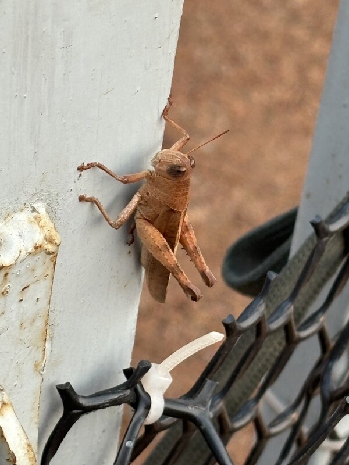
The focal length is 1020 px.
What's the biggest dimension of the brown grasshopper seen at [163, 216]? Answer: roughly 6.9 cm
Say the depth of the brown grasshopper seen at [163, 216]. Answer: roughly 35.0 cm
